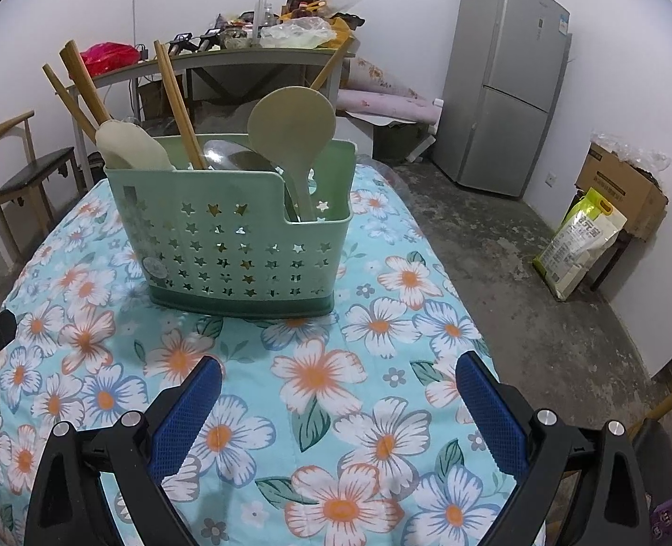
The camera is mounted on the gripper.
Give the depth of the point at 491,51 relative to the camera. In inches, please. About 46.3 in from the camera.
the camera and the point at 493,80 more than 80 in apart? no
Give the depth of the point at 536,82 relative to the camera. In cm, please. 123.8 cm or so.
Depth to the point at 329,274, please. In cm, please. Looks like 23.1 cm.
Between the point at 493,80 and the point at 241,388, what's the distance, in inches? About 76.3 in, straight-line.
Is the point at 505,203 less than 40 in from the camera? no
